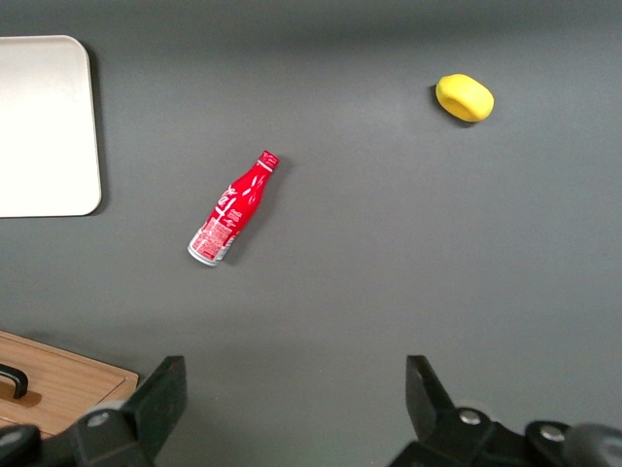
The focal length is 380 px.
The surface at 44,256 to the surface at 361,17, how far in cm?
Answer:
~61.5 centimeters
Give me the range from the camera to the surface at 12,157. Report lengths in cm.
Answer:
~57.6 centimeters
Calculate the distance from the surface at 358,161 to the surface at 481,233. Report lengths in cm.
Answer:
~22.3 centimeters
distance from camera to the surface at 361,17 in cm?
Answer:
~54.9 centimeters
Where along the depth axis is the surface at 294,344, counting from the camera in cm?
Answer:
~60.3 centimeters
